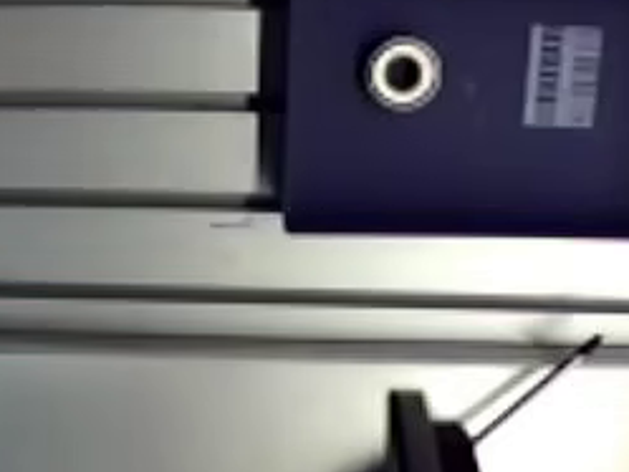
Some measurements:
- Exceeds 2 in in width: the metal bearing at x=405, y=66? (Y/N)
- N.
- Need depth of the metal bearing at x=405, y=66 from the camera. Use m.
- Around 0.442 m.
